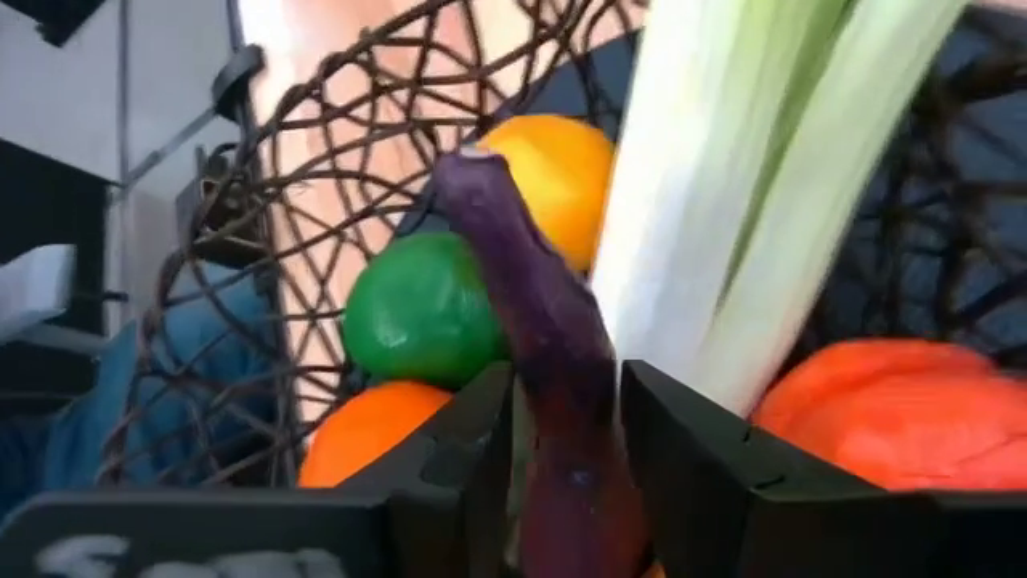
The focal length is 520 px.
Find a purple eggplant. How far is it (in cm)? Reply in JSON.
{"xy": [533, 280], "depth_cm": 9.4}
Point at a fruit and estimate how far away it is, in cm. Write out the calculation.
Pixel: (387, 411)
Opposite edges: (300, 474), (426, 385)
Span in the image = √((426 - 300)² + (474 - 385)²) = 154 px
Real span ≈ 5.1 cm
Depth = focal length × real span / span in the image = 520 × 5.1 / 154 = 17.2 cm
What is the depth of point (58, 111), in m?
2.46
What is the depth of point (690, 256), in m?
0.12
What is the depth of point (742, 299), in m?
0.12
